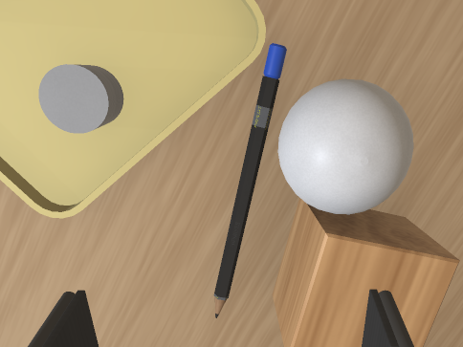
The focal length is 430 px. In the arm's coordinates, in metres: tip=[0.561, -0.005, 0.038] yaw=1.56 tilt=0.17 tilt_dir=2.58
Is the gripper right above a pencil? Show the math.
Pencil: pixel (250, 171)
Where the gripper would land: (226, 212)
Error right in the picture ≈ 0.012 m
Error up in the picture ≈ 0.022 m
Picture right, in the arm's axes = (cos(yaw), sin(yaw)) = (cos(1.56), sin(1.56)) = (0.011, 1.000)
Picture up, in the arm's axes = (-sin(yaw), cos(yaw)) = (-1.000, 0.011)
Move = error right × picture right + error up × picture up = 0.012 × (0.011, 1.000) + 0.022 × (-1.000, 0.011) = (-0.022, 0.012) m
Target = tip + move = (0.561, -0.005) + (-0.022, 0.012) = (0.539, 0.007) m
Length of the move = √((-0.022)² + 0.012²) = 0.025 m
Lined up (within 0.02 m)? 0.025 ≥ 0.02, so no
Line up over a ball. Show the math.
Ball: pixel (345, 146)
Where the gripper would land: (226, 212)
Error right in the picture ≈ 0.045 m
Error up in the picture ≈ 0.041 m
Picture right, in the arm's axes = (cos(yaw), sin(yaw)) = (cos(1.56), sin(1.56)) = (0.011, 1.000)
Picture up, in the arm's axes = (-sin(yaw), cos(yaw)) = (-1.000, 0.011)
Move = error right × picture right + error up × picture up = 0.045 × (0.011, 1.000) + 0.041 × (-1.000, 0.011) = (-0.041, 0.045) m
Target = tip + move = (0.561, -0.005) + (-0.041, 0.045) = (0.520, 0.040) m
Length of the move = √((-0.041)² + 0.045²) = 0.061 m
Lined up already (within 0.02 m)? 0.061 ≥ 0.02, so no
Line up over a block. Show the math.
Block: pixel (344, 275)
Where the gripper would land: (226, 212)
Error right in the picture ≈ 0.046 m
Error up in the picture ≈ -0.010 m
Picture right, in the arm's axes = (cos(yaw), sin(yaw)) = (cos(1.56), sin(1.56)) = (0.011, 1.000)
Picture up, in the arm's axes = (-sin(yaw), cos(yaw)) = (-1.000, 0.011)
Move = error right × picture right + error up × picture up = 0.046 × (0.011, 1.000) + (-0.010) × (-1.000, 0.011) = (0.011, 0.046) m
Target = tip + move = (0.561, -0.005) + (0.011, 0.046) = (0.572, 0.041) m
Length of the move = √(0.011² + 0.046²) = 0.047 m
Lined up already (within 0.02 m)? 0.047 ≥ 0.02, so no
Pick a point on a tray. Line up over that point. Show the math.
Tray: pixel (110, 37)
Where the gripper would land: (226, 212)
Error right in the picture ≈ -0.047 m
Error up in the picture ≈ 0.080 m
Picture right, in the arm's axes = (cos(yaw), sin(yaw)) = (cos(1.56), sin(1.56)) = (0.011, 1.000)
Picture up, in the arm's axes = (-sin(yaw), cos(yaw)) = (-1.000, 0.011)
Move = error right × picture right + error up × picture up = -0.047 × (0.011, 1.000) + 0.080 × (-1.000, 0.011) = (-0.081, -0.046) m
Target = tip + move = (0.561, -0.005) + (-0.081, -0.046) = (0.480, -0.051) m
Length of the move = √((-0.081)² + (-0.046)²) = 0.093 m
Lined up already (within 0.02 m)? 0.093 ≥ 0.02, so no
